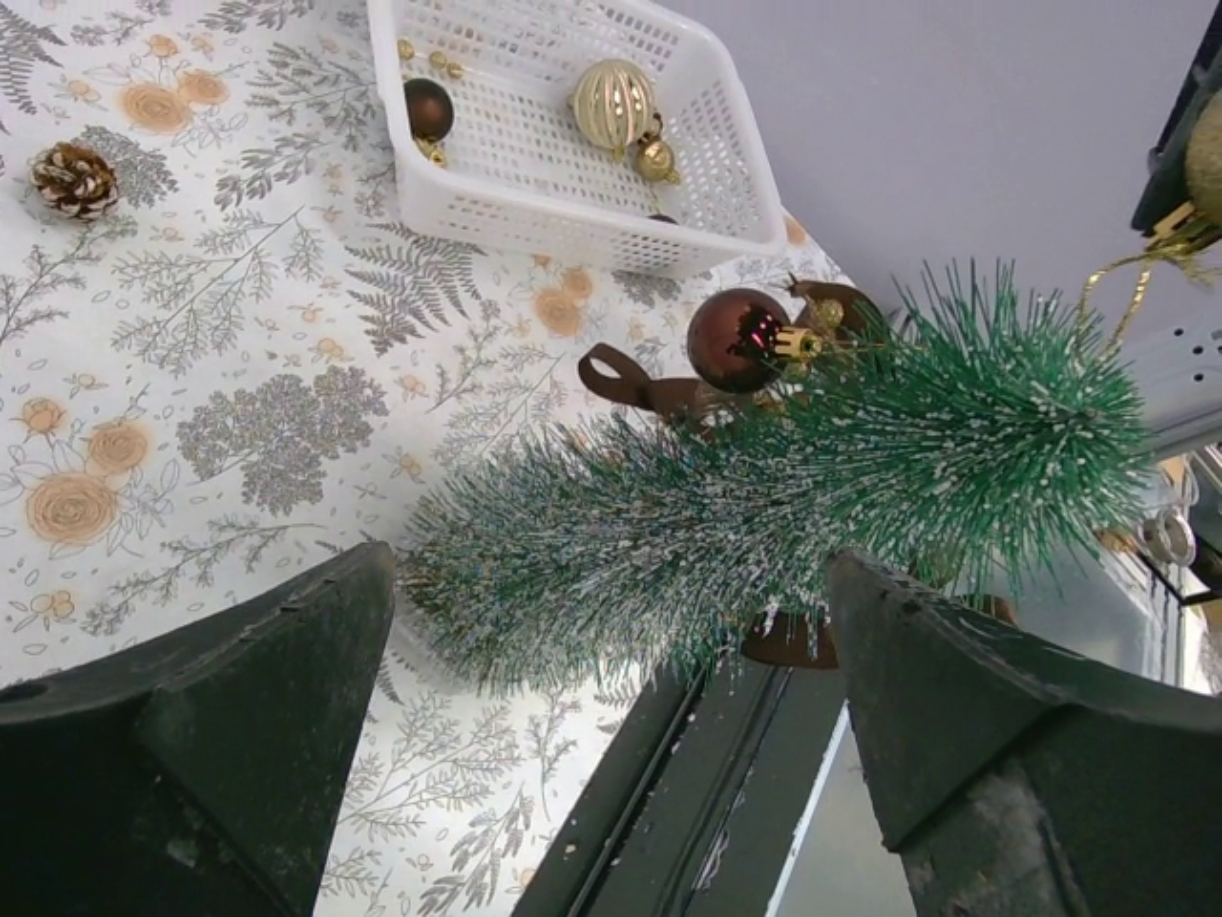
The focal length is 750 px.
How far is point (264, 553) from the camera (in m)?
0.437
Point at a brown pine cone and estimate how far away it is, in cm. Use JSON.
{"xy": [73, 180], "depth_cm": 42.4}
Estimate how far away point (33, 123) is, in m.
0.459
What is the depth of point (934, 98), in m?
0.749
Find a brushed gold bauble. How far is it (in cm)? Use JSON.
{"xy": [613, 106], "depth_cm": 67.3}
